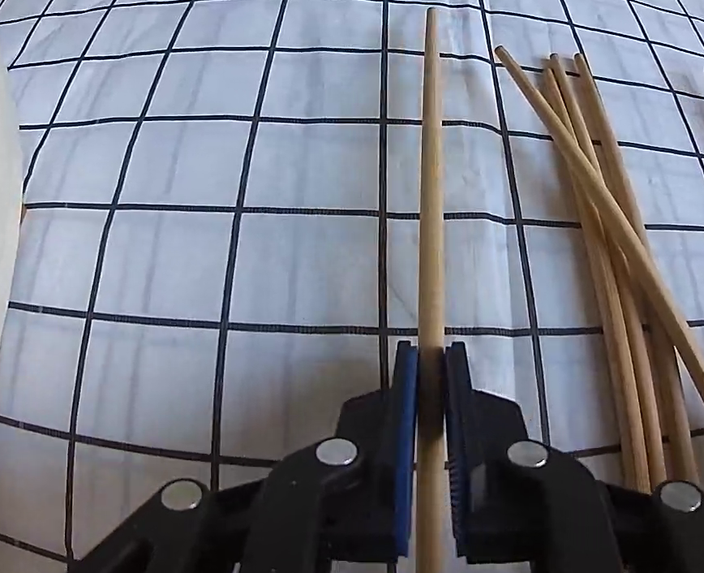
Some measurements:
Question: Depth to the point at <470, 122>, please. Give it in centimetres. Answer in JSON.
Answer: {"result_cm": 17.0}

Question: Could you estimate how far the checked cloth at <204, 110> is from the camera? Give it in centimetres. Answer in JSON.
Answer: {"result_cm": 17.3}

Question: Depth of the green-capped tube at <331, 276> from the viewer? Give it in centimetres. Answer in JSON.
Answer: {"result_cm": null}

